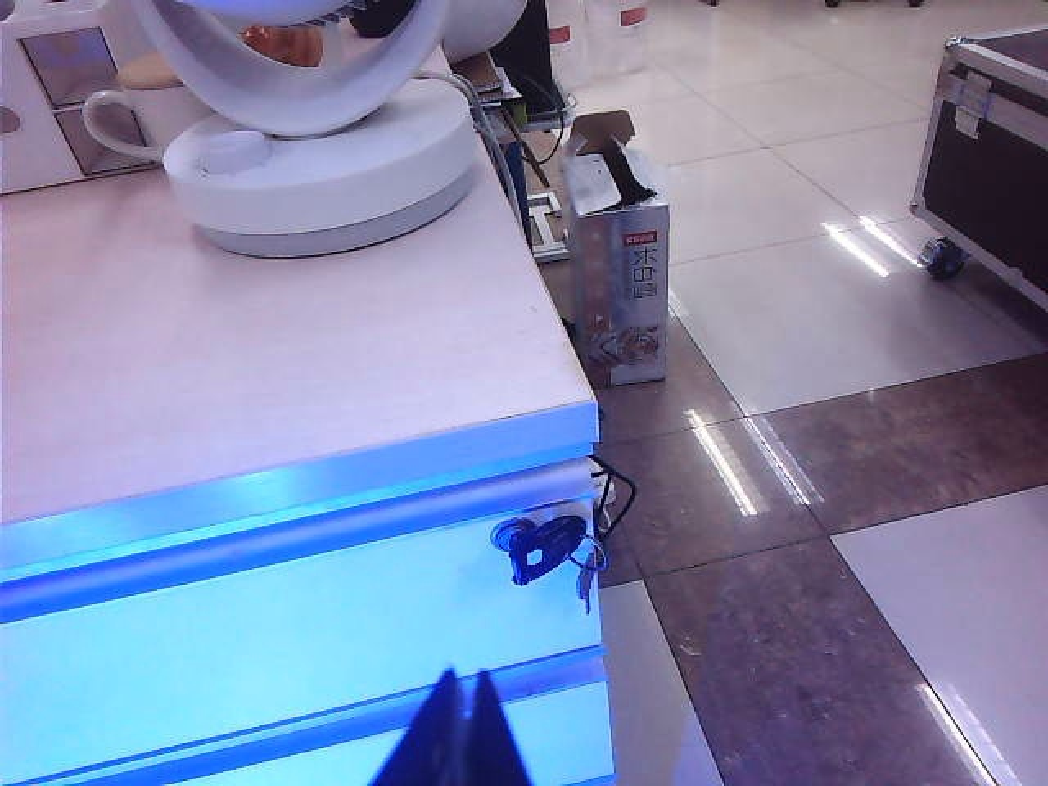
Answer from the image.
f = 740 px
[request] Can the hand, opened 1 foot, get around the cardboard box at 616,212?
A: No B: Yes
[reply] B: Yes
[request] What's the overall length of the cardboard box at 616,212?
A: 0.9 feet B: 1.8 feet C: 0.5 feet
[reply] B: 1.8 feet
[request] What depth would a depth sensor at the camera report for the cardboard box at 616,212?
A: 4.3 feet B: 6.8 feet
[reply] A: 4.3 feet
